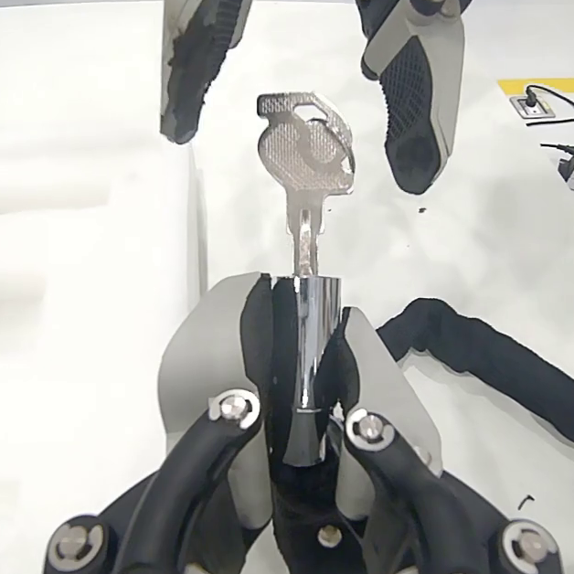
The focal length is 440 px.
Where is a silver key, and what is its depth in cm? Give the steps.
Pixel: (307, 157)
Opposite edges: (303, 92), (312, 275)
Size in pixels = √((312 − 303)² + (275 − 92)²) = 183 px
Actual size ≈ 4.7 cm
Distance = focal length × actual size / size in pixels = 440 × 4.7 / 183 = 11.3 cm
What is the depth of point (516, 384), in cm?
22.4
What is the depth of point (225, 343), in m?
0.093
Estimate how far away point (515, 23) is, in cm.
179.4
